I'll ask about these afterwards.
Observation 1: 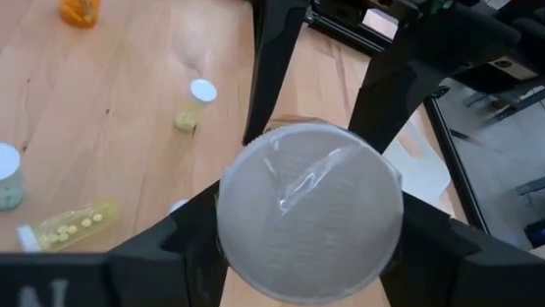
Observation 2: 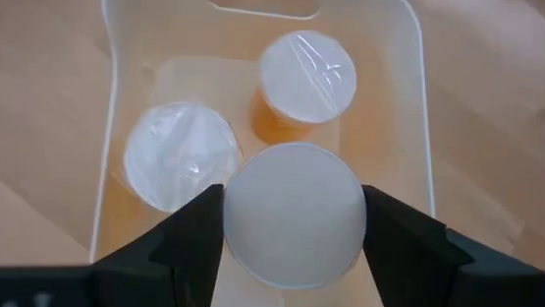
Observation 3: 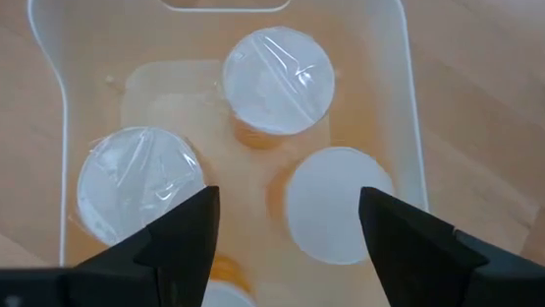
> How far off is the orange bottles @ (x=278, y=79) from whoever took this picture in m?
around 0.128 metres
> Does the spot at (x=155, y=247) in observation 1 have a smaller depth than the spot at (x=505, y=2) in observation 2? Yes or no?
yes
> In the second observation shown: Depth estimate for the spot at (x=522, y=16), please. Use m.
around 0.272 metres
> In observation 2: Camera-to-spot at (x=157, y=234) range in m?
around 0.068 metres
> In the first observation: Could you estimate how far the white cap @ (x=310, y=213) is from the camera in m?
around 0.076 metres
